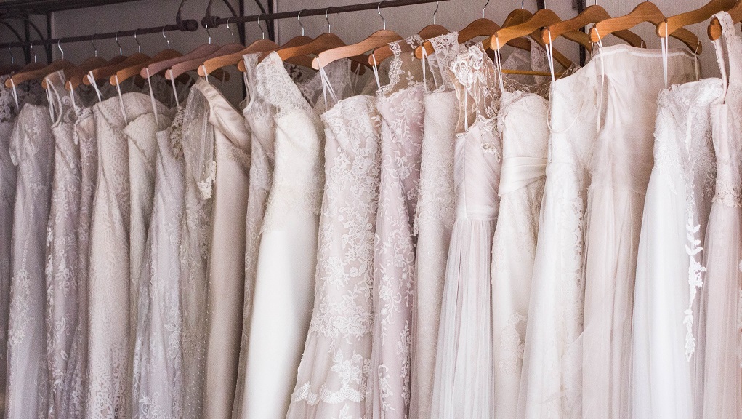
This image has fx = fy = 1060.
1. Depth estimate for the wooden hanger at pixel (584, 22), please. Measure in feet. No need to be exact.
~11 feet
